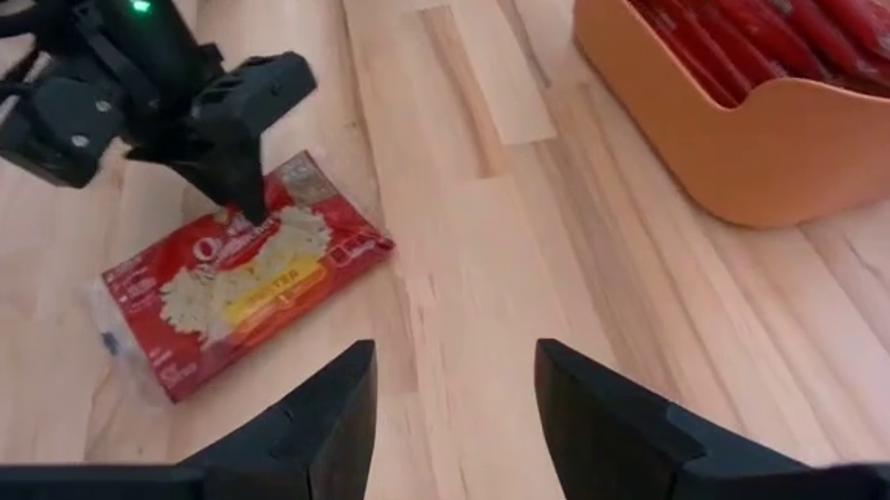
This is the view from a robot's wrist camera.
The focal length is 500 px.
**Question:** If the robot picked up the red bag near 872,13, would it need to carry it left or right to reach the popcorn bag near 194,300?
**Answer:** left

**Question:** In this photo, which way must the red bag near 872,13 travel vertically to reach the popcorn bag near 194,300: up or down?
**Answer:** down

**Question:** After the gripper moves 30 cm in its pointing direction, are the fingertips short of the point level with the popcorn bag near 194,300?
**Answer:** Nope.

